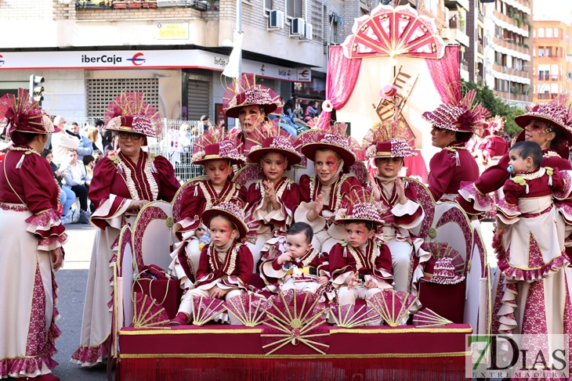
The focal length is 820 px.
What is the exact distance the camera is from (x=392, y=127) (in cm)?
660

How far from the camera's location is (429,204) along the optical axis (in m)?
6.61

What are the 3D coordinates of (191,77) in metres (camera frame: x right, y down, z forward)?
(-2.95, -3.55, 25.52)

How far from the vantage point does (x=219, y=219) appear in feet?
19.3

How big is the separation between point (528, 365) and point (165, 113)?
20.8m

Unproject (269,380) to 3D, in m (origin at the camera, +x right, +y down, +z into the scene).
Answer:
(-0.10, 1.20, 5.15)

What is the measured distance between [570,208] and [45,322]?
3800 millimetres

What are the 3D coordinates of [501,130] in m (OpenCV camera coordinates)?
(4.41, -1.23, 16.69)

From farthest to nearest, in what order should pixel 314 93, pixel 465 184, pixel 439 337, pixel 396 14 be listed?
1. pixel 314 93
2. pixel 396 14
3. pixel 465 184
4. pixel 439 337

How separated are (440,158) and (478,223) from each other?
65 centimetres

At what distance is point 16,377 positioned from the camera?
5762 mm

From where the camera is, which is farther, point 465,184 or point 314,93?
point 314,93

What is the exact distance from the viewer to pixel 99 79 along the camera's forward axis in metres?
25.5

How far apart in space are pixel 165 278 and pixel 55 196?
101 cm

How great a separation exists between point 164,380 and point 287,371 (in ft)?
2.56

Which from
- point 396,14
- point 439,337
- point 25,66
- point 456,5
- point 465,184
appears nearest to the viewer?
point 439,337

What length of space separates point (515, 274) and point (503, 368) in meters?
0.71

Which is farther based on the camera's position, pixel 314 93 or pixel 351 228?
pixel 314 93

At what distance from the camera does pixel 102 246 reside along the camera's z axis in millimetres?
6441

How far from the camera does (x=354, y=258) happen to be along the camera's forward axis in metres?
5.93

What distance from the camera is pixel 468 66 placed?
72000 millimetres

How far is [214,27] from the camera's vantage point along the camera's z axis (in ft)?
83.3

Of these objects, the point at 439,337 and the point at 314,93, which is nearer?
the point at 439,337
